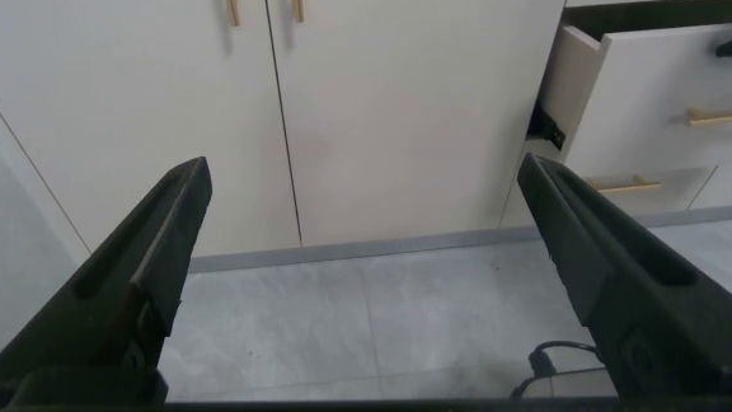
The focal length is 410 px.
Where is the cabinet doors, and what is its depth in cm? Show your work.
Position in the image: (414, 82)
Edges: (285, 99), (534, 99)
Size in pixels = 534 − 285 = 249 px
Physical size ≈ 41.0 cm
Distance = focal length × physical size ÷ size in pixels = 410 × 41.0 ÷ 249 = 67.5 cm
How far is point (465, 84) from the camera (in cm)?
65.0
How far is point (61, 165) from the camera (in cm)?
65.6
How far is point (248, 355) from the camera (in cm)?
80.0
